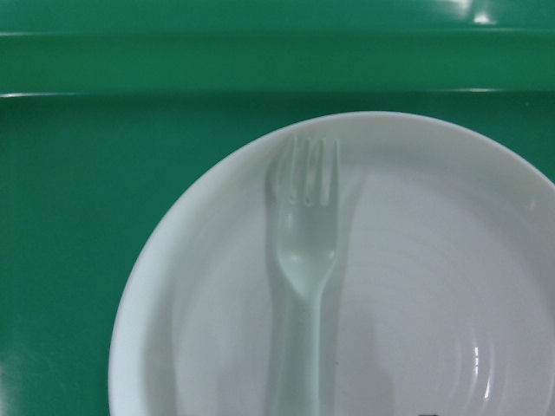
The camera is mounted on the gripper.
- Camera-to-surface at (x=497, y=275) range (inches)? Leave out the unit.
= 6.2
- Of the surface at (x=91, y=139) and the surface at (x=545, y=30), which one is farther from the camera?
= surface at (x=91, y=139)
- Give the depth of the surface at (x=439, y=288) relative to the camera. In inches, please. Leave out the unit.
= 6.2
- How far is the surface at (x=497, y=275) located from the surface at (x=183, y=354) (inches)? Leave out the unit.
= 4.9
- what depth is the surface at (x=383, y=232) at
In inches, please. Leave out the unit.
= 6.2
